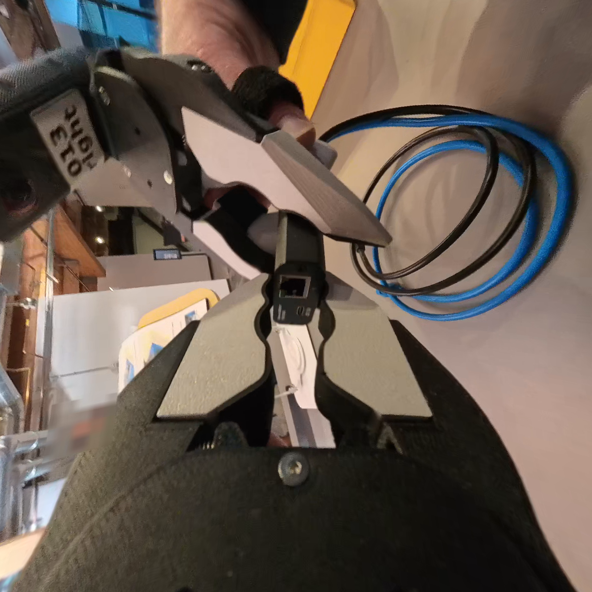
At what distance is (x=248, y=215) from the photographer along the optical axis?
16.7 cm

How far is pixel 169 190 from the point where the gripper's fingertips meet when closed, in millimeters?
87

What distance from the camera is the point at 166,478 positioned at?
4.8 cm

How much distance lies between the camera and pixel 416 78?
216 mm

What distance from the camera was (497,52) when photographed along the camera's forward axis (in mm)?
163

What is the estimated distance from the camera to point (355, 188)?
307mm

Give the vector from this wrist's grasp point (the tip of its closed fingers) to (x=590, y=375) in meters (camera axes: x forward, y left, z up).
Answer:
(0.002, -0.171, -0.056)

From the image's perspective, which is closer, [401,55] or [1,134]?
[1,134]

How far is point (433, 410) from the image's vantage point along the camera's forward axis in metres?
0.06

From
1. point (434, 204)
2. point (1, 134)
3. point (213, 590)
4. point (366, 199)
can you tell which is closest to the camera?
point (213, 590)

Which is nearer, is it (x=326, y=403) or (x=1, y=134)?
(x=326, y=403)

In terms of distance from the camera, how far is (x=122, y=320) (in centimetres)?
430.0

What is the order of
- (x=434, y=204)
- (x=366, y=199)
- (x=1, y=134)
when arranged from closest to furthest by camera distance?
1. (x=1, y=134)
2. (x=434, y=204)
3. (x=366, y=199)

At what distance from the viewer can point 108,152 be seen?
14.7 centimetres

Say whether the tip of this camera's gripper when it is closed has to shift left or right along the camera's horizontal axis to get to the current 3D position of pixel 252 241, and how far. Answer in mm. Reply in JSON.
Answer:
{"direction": "left", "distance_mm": 28}

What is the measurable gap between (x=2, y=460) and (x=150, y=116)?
346.6cm

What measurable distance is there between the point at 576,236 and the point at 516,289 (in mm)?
40

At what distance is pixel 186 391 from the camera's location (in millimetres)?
68

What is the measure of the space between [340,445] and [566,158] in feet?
0.66

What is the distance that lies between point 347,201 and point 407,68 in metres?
0.22

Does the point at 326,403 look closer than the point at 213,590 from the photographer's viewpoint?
No

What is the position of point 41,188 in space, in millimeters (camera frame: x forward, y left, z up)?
(115, 118, 50)

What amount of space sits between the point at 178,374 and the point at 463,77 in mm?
267

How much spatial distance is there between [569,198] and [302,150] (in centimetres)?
15.7

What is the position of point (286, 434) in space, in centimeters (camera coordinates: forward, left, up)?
(282.1, 10.3, -157.4)

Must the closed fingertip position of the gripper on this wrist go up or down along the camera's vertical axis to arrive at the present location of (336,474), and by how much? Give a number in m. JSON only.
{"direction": "down", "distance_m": 0.045}

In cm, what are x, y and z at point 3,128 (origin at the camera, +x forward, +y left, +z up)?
(9.4, 11.1, 6.4)
